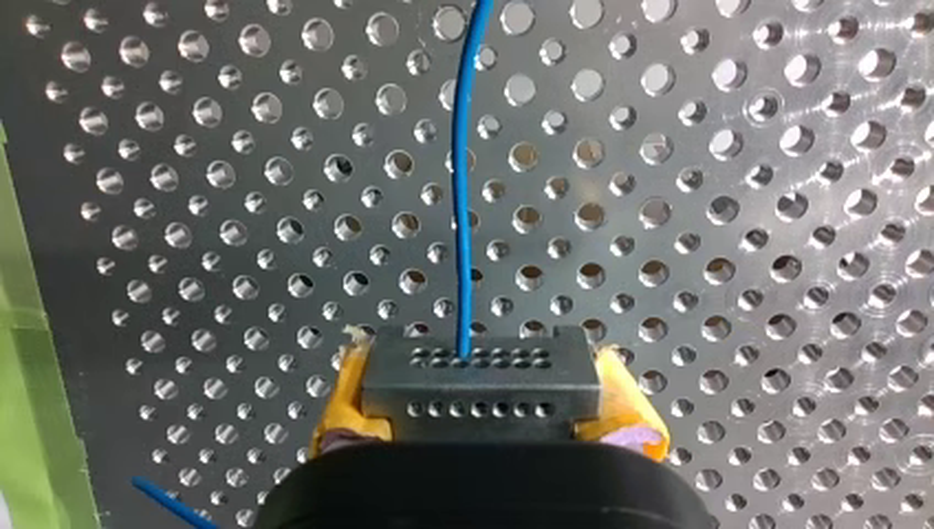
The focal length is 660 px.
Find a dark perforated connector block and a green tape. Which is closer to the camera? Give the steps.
Dark perforated connector block: pixel (514, 393), depth ≈ 11.3 cm
Green tape: pixel (42, 468), depth ≈ 27.4 cm
Depths: 11.3 < 27.4
Answer: dark perforated connector block
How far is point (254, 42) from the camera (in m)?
0.20
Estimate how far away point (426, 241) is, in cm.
22.0
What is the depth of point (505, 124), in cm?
20.4
